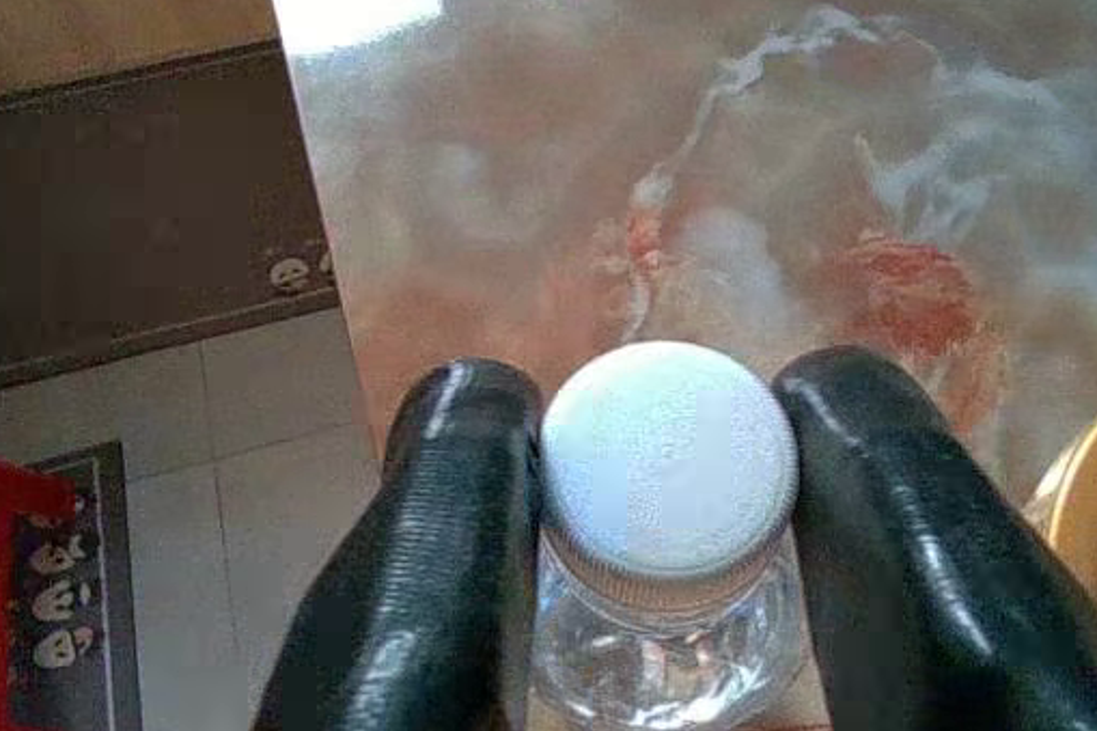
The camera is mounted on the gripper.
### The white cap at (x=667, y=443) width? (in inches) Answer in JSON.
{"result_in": 1.0}

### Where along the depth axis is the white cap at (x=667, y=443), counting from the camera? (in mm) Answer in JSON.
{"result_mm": 93}

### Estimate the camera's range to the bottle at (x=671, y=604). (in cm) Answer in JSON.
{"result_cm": 9.3}

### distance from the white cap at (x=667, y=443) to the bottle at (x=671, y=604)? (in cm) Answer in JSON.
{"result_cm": 1.7}

